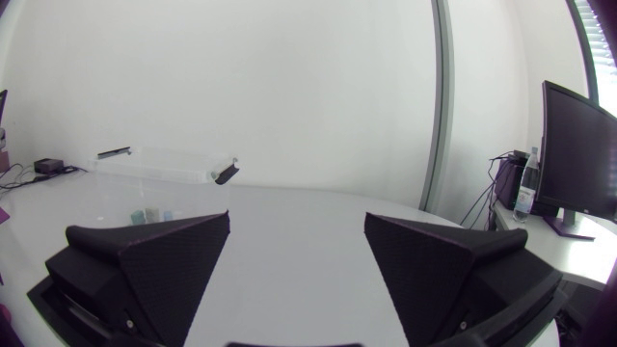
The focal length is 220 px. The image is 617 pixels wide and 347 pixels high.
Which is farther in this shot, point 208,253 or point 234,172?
point 234,172

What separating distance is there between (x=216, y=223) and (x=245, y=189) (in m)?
0.689

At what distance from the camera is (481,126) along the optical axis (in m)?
0.888

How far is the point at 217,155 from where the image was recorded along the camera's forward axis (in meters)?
0.443

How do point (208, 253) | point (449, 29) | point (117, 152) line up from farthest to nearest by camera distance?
1. point (449, 29)
2. point (117, 152)
3. point (208, 253)

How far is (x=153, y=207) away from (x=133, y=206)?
52 millimetres

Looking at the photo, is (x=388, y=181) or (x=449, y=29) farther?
(x=388, y=181)

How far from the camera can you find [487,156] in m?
0.935

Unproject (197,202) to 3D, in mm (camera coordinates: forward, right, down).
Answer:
(285, -146, 58)

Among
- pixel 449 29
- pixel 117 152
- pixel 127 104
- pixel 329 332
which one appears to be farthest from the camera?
pixel 127 104

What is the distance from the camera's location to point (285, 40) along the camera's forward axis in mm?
712

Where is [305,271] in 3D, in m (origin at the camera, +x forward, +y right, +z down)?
(0.349, 0.009, 0.190)

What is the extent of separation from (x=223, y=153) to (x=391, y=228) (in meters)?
0.764

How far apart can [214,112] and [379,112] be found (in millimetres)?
624

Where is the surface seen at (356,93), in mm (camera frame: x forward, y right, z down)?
(783, 213, -258)

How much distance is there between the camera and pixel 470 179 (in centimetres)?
94.7

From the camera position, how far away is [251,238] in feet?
1.450

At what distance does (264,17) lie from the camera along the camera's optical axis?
0.682m

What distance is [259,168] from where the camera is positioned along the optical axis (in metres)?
0.798

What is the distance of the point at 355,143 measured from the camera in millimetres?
822

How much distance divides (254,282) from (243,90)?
2.073 ft

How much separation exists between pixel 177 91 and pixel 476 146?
4.749ft

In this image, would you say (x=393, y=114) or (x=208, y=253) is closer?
(x=208, y=253)
